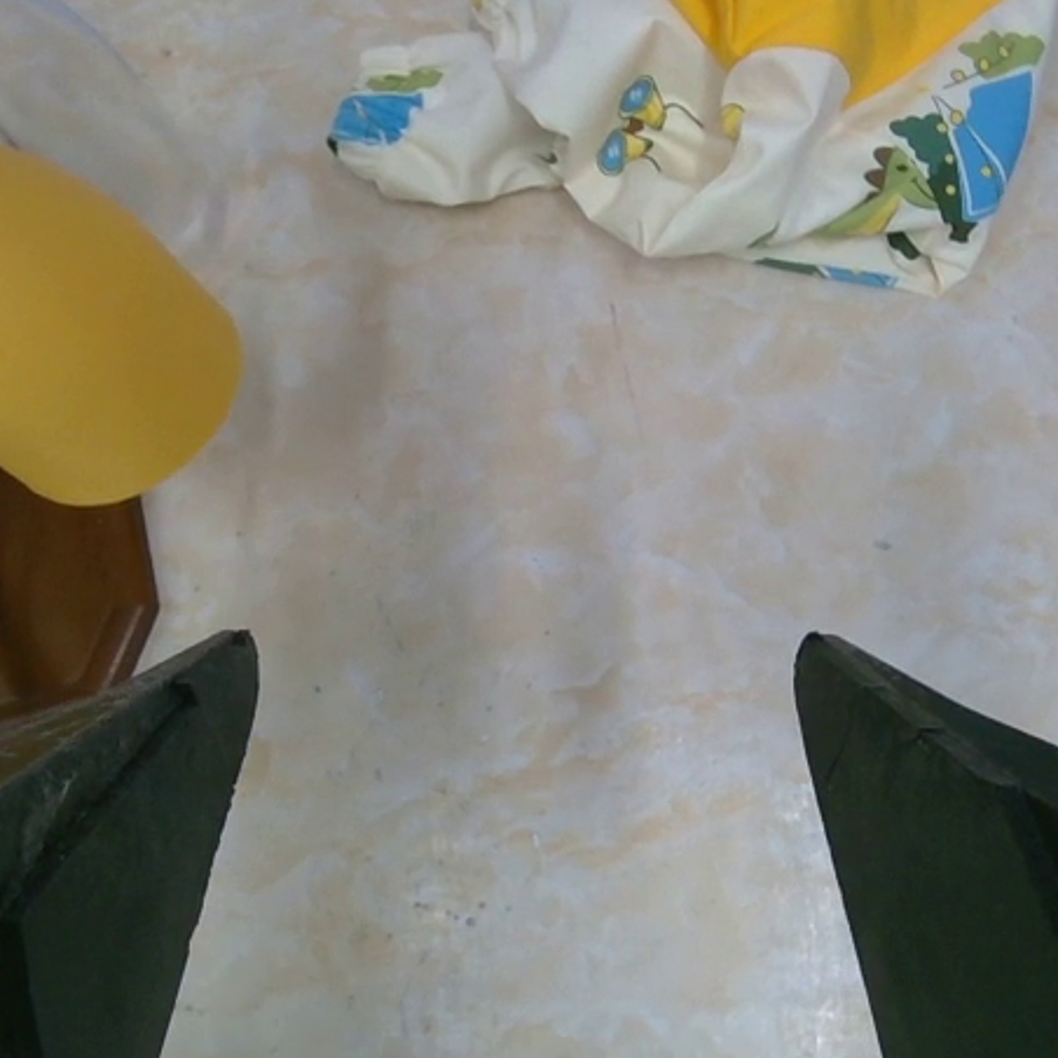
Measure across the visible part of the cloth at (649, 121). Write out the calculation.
Physical size ≈ 28.7 cm
Edges: (335, 121), (1031, 121)
Apparent size = 1031 − 335 = 696 px
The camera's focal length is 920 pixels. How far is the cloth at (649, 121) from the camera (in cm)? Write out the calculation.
Distance from the camera = focal length × physical size / apparent size = 920 × 28.7 / 696 = 37.9 cm
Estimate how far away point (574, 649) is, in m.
0.370
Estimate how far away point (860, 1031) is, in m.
0.330
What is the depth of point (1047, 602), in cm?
35.9
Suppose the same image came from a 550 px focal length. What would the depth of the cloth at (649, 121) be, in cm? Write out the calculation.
Distance from the camera = focal length × physical size / apparent size = 550 × 28.7 / 696 = 22.7 cm
